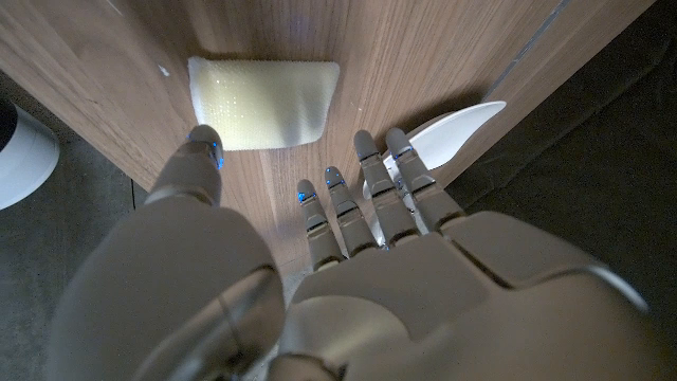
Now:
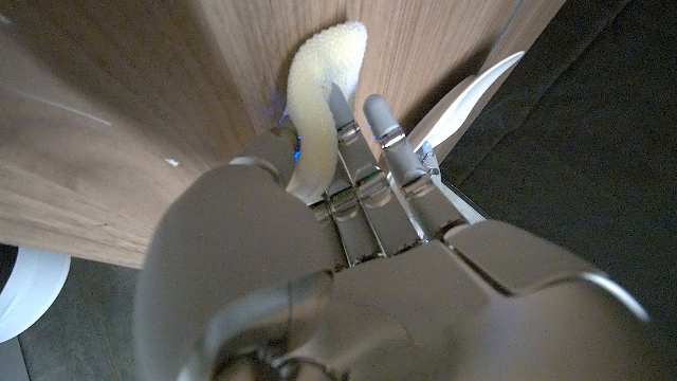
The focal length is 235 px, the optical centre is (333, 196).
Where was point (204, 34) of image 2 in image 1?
out of view
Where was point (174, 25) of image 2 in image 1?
out of view
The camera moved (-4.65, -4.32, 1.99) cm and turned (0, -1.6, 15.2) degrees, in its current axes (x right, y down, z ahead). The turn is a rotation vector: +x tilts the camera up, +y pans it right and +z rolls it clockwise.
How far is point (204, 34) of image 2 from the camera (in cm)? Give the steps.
In image 1: out of view, so can't triangulate
Depth ≈ 7.9 cm
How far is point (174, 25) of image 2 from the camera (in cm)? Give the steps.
In image 1: out of view, so can't triangulate
Depth ≈ 7.2 cm
